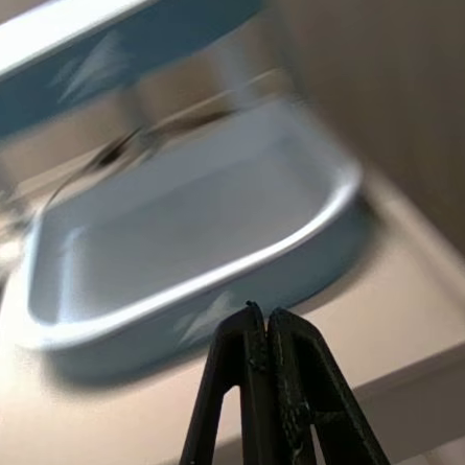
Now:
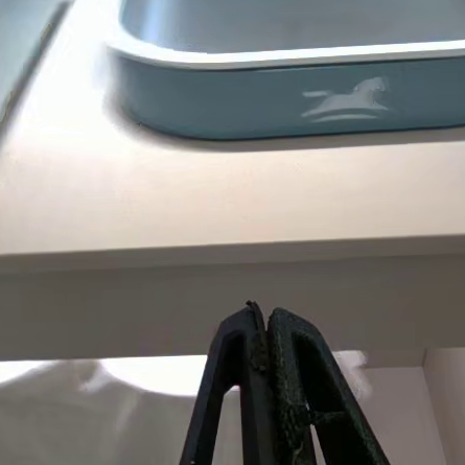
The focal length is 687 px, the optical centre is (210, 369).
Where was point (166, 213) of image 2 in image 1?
[97, 461]
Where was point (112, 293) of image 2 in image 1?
out of view
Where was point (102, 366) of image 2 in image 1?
out of view
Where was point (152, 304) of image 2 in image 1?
out of view
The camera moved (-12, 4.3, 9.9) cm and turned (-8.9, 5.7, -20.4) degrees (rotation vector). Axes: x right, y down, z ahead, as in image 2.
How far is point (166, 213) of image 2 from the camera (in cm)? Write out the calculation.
Match in image 1: (97, 461)
Lens distortion: small
With the camera's turn undone = (97, 461) rotated by (8.9, -5.7, 20.4) degrees = (21, 299)
Shift in x = 21 - 166 = -145 px
Pixels from centre = 21 - 210 = -189 px
Depth = (focal length × move right - pixels from centre × move ahead) / shift = (687 × (-12) - (-189) × 9.9) / (-145) = (-8244 - (-1871.1)) / (-145) = -6372.9 / (-145) = 44.0 cm
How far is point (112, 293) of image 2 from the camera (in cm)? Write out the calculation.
Match in image 1: out of view, so can't triangulate
Estimated depth ≈ 43.9 cm
